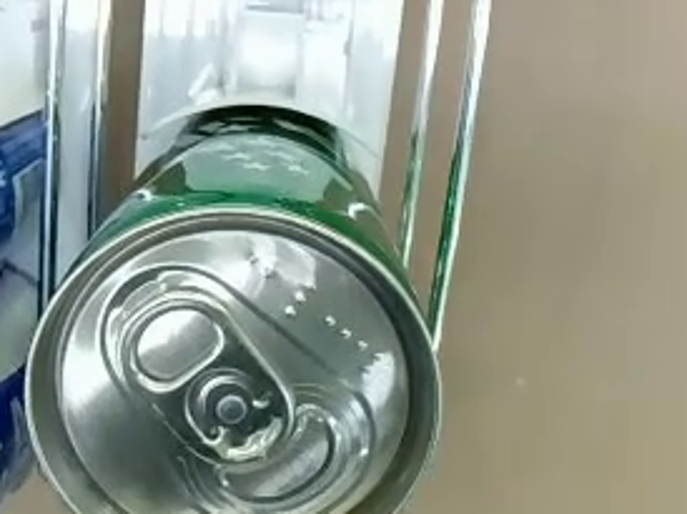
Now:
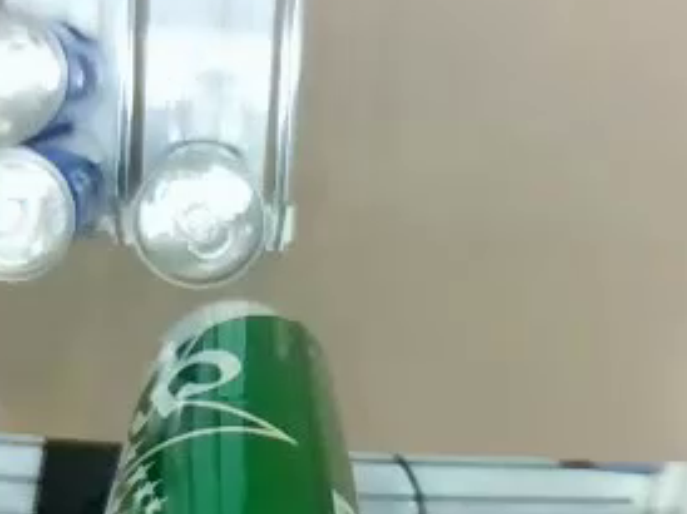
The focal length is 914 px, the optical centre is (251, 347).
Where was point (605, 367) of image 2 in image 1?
out of view
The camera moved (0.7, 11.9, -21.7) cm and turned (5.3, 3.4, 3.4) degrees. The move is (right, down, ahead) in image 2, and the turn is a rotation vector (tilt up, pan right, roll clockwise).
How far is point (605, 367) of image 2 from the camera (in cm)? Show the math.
Same point in image 1: out of view, so can't triangulate
Depth by eye ≈ 51.9 cm
